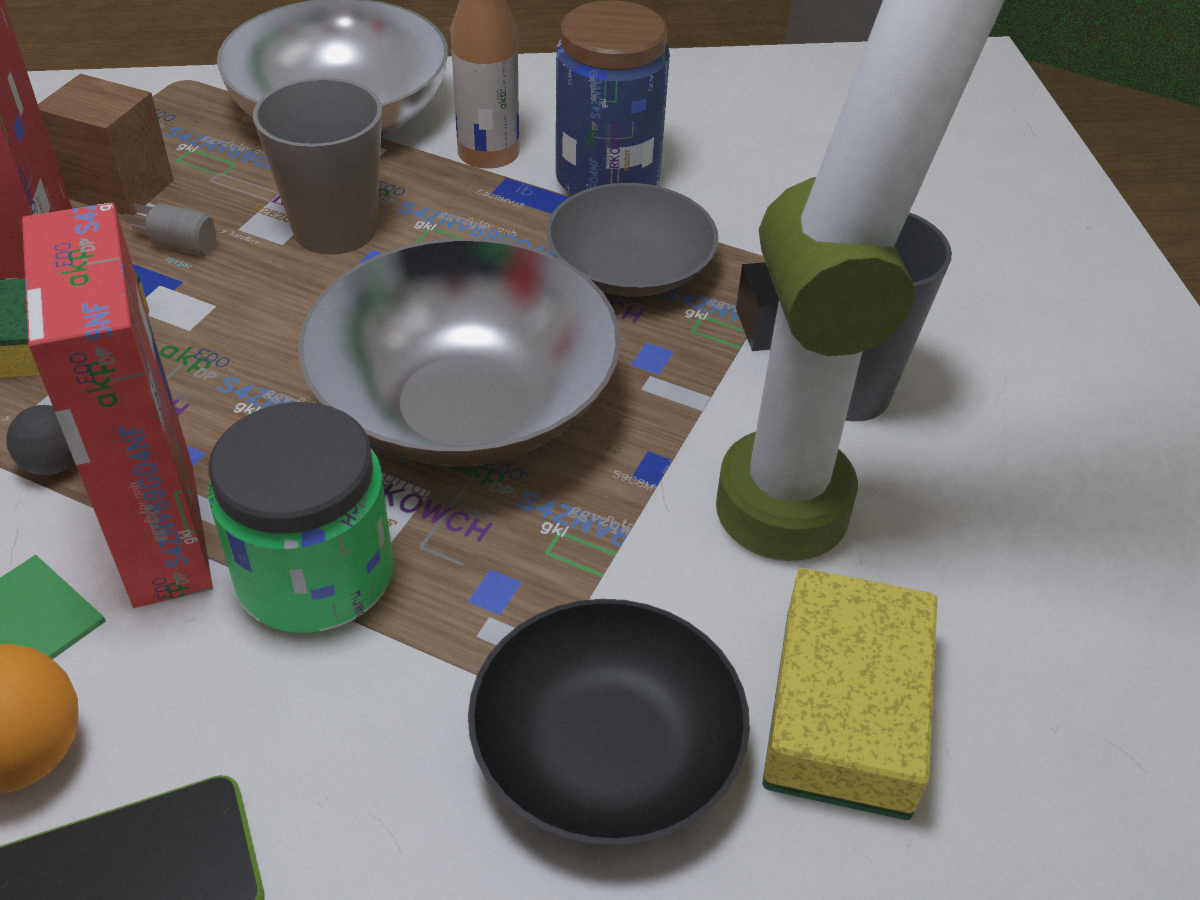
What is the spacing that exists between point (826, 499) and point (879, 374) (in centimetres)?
10.1

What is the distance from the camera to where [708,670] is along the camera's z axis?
618 millimetres

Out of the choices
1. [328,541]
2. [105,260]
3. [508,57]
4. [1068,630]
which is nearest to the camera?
[105,260]

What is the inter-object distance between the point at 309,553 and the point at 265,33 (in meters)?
0.56

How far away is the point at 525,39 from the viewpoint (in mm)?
2945

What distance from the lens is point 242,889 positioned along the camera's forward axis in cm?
54.7

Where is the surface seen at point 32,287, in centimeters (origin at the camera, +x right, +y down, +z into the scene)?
(-24.8, -7.1, 54.8)

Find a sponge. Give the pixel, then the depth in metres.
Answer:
[854, 695], 0.591 metres

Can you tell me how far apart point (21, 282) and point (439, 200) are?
28.8cm

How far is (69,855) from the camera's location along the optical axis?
1.822 ft

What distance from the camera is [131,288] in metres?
0.58

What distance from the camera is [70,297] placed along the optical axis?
54.4 centimetres

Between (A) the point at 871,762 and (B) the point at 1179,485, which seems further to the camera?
(B) the point at 1179,485

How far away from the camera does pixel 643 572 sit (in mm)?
686

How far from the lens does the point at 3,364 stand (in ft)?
2.50

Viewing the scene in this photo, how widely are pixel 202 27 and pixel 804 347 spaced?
273.5cm

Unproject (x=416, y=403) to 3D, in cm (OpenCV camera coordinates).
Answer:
(-11.2, -2.8, 76.3)

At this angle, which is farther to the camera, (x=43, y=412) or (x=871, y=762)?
(x=43, y=412)
